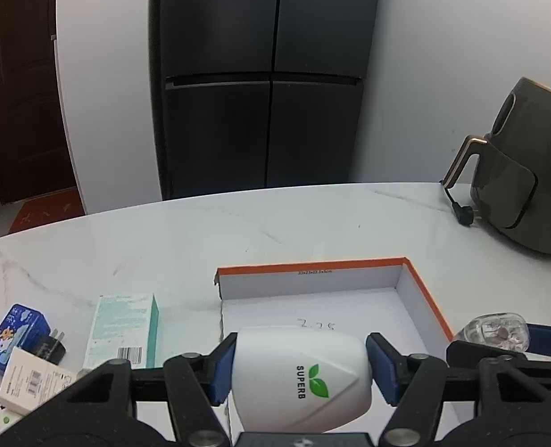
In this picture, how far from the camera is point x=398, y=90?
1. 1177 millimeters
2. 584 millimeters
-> 1
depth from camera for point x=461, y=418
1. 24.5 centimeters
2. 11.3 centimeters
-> 1
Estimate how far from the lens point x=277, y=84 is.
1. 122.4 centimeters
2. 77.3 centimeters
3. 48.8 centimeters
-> 1
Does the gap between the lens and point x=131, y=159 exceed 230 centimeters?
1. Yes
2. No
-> 2
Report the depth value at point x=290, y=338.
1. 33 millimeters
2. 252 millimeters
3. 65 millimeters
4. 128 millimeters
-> 4
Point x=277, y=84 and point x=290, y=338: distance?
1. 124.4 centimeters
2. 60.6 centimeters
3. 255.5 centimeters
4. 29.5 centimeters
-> 1
